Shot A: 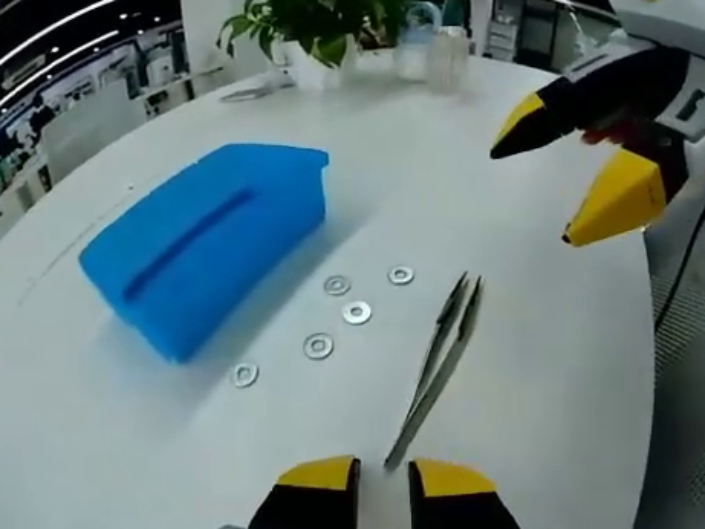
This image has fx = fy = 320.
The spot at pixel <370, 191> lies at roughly 280 mm from the camera.
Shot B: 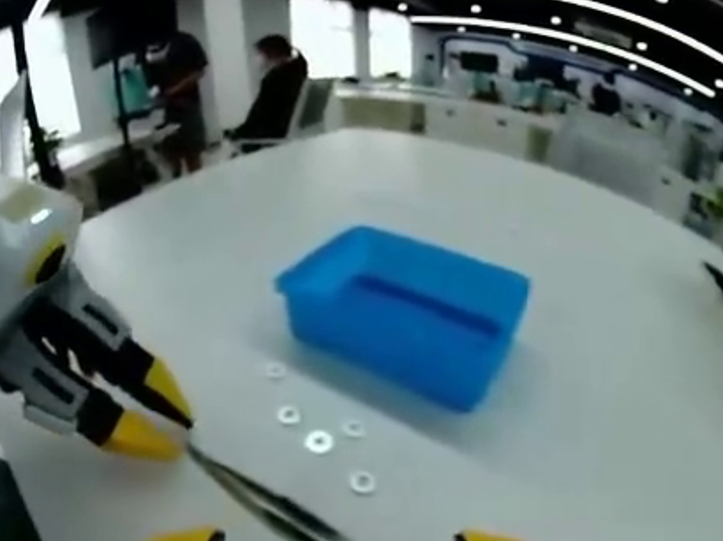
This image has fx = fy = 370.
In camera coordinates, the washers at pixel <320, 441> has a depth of 213 mm.
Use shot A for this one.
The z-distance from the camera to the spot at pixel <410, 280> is 197 mm.
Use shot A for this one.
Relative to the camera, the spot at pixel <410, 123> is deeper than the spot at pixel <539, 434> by 299 mm.
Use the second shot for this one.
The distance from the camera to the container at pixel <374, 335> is 245 mm.
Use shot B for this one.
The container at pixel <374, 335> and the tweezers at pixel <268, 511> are 130 mm apart.
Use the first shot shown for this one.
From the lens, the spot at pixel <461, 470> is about 85 mm away.
